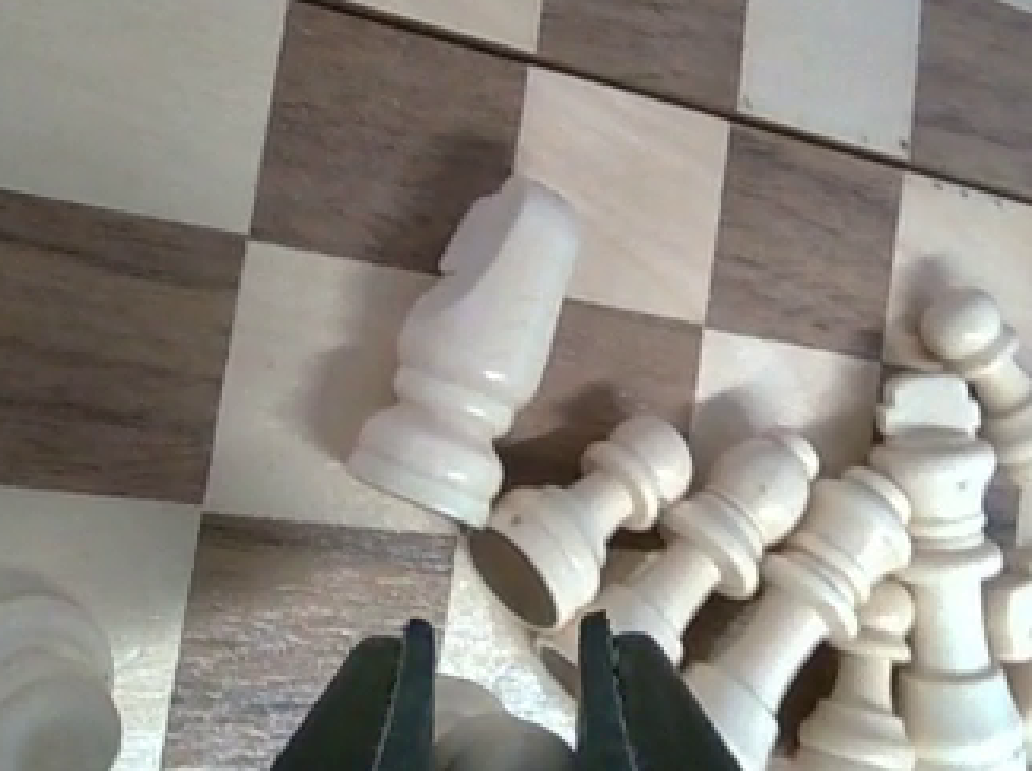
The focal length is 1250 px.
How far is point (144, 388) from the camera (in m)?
0.131
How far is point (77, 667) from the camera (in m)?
0.109
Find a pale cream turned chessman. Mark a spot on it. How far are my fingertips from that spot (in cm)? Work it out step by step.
Where the fingertips would meet: pixel (511, 702), depth ≈ 9.6 cm
Pale cream turned chessman: pixel (481, 328), depth ≈ 13.3 cm
Ahead = object depth - fingertip depth = 13.3 - 9.6 = 3.7 cm
Right of the fingertips ≈ -0.3 cm
Down from the fingertips ≈ -2.7 cm
Distance = sqrt(ahead^2 + right^2 + down^2) = sqrt(3.7^2 + (-0.3)^2 + (-2.7)^2) = 4.6 cm
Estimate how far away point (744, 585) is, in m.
0.149
